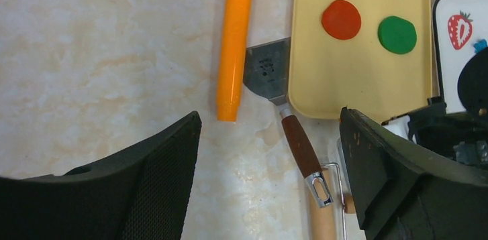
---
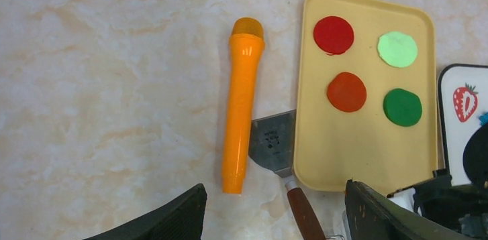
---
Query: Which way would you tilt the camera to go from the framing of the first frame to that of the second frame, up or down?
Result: up
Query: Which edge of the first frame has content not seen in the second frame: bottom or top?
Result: bottom
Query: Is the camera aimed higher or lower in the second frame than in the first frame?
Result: higher
